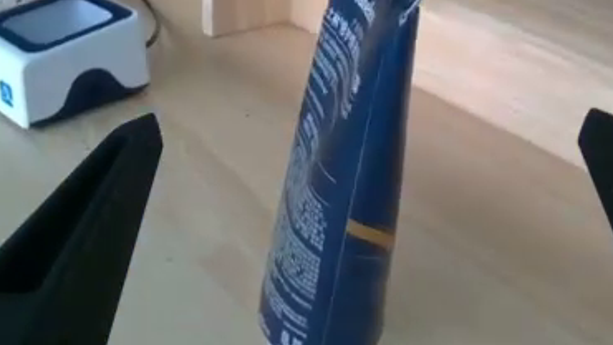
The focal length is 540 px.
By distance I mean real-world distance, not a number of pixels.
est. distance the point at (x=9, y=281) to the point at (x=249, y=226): 262 mm
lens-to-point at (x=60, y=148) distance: 394 mm
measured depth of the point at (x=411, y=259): 326 mm
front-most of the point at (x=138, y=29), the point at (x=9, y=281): the point at (x=9, y=281)
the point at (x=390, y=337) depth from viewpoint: 280 mm
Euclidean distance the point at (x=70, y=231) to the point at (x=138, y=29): 382 mm
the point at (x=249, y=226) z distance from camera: 342 mm
